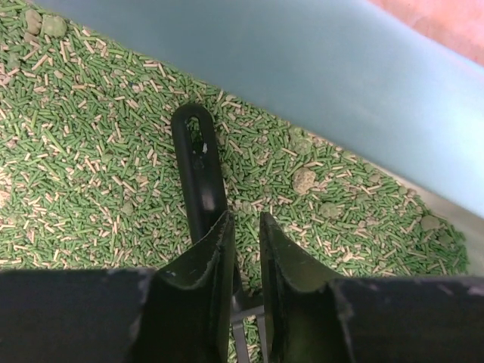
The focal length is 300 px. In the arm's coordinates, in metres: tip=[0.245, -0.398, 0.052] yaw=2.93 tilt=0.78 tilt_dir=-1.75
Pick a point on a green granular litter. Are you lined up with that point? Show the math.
Green granular litter: pixel (91, 190)
Spot straight below the gripper: (249, 212)
Offset right in the image: about -0.088 m
Offset up in the image: about 0.014 m
Image right, in the arm's axes = (cos(yaw), sin(yaw)) = (cos(2.93), sin(2.93)) = (-0.978, 0.210)
Image up, in the arm's axes = (-sin(yaw), cos(yaw)) = (-0.210, -0.978)
Move = offset right * image right + offset up * image up = -0.088 * (-0.978, 0.210) + 0.014 * (-0.210, -0.978) = (0.083, -0.032) m
Goal = tip + move = (0.245, -0.398) + (0.083, -0.032) = (0.328, -0.430) m
Distance to move = sqrt(0.083^2 + (-0.032)^2) = 0.089 m
Lined up (within 0.02 m)? 0.089 >= 0.02, so no
